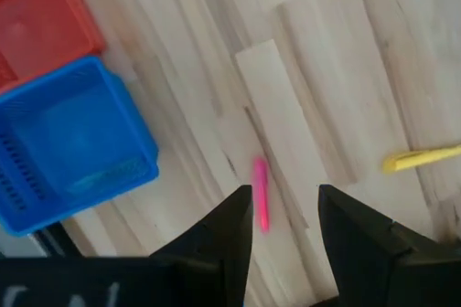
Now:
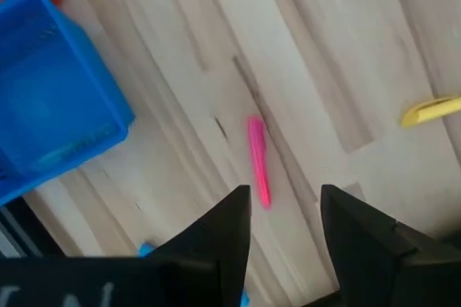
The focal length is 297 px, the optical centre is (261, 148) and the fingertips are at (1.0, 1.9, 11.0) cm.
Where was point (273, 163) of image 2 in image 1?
[273, 195]
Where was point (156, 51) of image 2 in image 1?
[181, 99]
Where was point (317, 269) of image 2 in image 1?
[304, 286]
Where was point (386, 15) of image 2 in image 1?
[374, 81]
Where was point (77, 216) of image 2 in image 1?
[106, 241]
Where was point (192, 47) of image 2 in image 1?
[211, 97]
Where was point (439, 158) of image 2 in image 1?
[411, 199]
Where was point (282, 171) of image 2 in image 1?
[280, 202]
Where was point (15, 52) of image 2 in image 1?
[62, 96]
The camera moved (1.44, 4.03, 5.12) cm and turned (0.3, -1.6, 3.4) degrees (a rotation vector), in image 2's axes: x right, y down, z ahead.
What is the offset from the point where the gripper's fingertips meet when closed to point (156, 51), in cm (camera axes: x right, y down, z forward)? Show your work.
Same point in image 1: (181, 99)
Lens distortion: small
Without the rotation = (181, 99) rotated by (-0.3, 1.6, -3.4) degrees = (187, 105)
Parallax in y = 105 - 51 = 54 px
Pixels from centre = 105 - 148 = -43 px
Depth = (focal length * move down - pixels from centre * move ahead) / parallax = (297 * 4.03 - (-43) * 5.12) / 54 = (1196.91 - (-220.16)) / 54 = 1417.07 / 54 = 26.2 cm
Right of the camera = (x - centre x) * depth / focal length = (156 - 261) * 26.2 / 297 = -9.3 cm
Down from the camera = (y - centre y) * depth / focal length = (51 - 148) * 26.2 / 297 = -8.6 cm
From the fingertips = (right, down, depth) - fingertips = (-9.3, -8.6, 26.2) - (1.0, 1.9, 11.0) = (-10.3, -10.5, 15.2) cm
Is that point where the fingertips would close? no
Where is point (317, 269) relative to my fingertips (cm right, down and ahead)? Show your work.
Same point in image 1: (304, 286)
Lens distortion: small, but the point shifts too little to triangulate reliably
Depth ~ 30.2 cm
Right of the camera = (x - centre x) * depth / focal length = (317 - 261) * 30.2 / 297 = 5.7 cm
Down from the camera = (y - centre y) * depth / focal length = (269 - 148) * 30.2 / 297 = 12.3 cm
From the fingertips = (right, down, depth) - fingertips = (5.7, 12.3, 30.2) - (1.0, 1.9, 11.0) = (4.7, 10.4, 19.2) cm
Is that point where the fingertips would close? no
